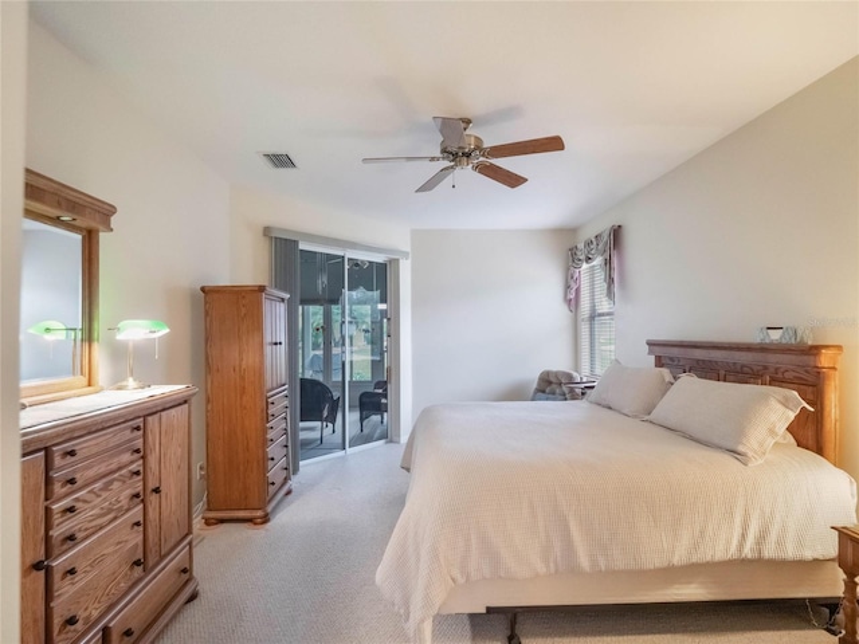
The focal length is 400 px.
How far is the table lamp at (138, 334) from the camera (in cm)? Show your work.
Opposite edges: (141, 319), (141, 388)
Actual size: about 35.4 cm
Apparent size = 388 - 319 = 69 px
Distance = focal length * actual size / apparent size = 400 * 35.4 / 69 = 205.2 cm
